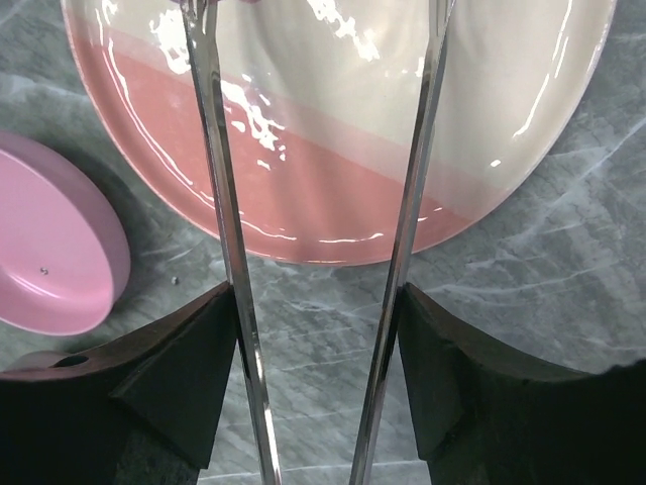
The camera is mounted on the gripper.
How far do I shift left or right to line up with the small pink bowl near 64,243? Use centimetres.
13.9 cm left
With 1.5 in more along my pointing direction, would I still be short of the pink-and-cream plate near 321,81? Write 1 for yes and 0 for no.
1
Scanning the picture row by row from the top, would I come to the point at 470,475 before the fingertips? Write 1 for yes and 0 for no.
0
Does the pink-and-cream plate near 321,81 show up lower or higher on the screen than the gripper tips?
higher
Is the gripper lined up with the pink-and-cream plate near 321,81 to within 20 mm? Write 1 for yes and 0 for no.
0
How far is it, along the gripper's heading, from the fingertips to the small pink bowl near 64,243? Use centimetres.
5.2 cm
